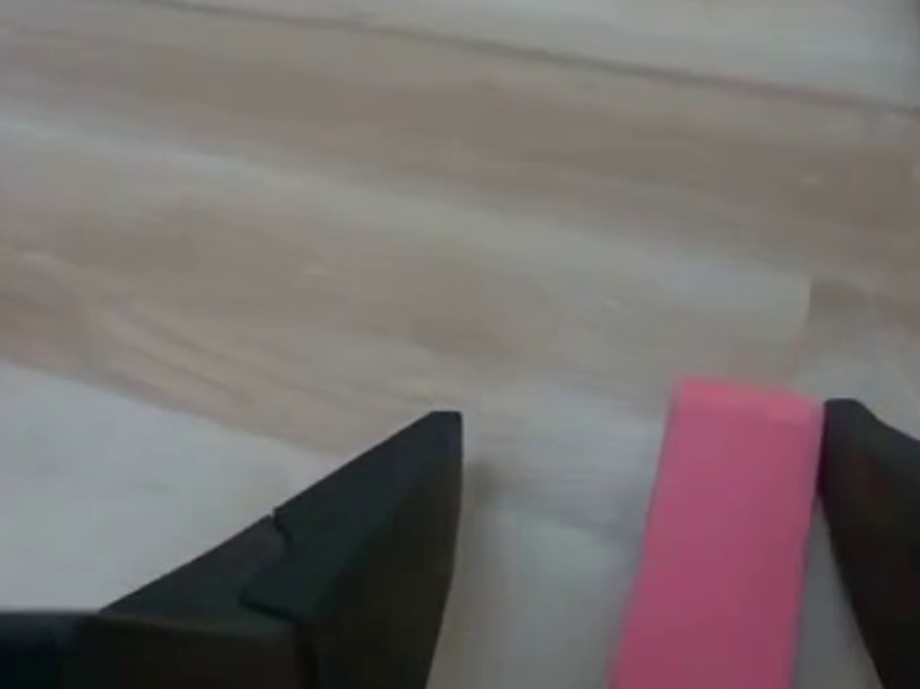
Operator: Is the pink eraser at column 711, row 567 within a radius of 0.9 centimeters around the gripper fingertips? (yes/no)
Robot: No.
